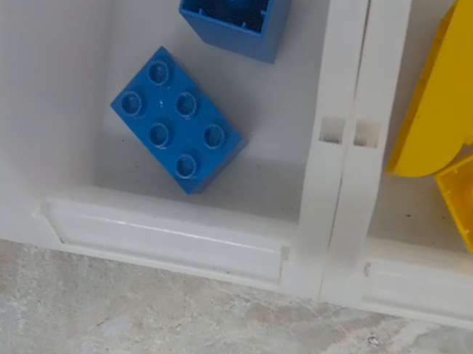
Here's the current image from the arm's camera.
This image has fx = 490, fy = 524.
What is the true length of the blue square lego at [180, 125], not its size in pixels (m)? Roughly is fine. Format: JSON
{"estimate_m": 0.05}

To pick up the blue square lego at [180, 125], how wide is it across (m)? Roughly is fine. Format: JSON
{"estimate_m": 0.03}

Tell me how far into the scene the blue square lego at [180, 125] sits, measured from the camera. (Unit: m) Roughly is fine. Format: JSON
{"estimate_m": 0.20}

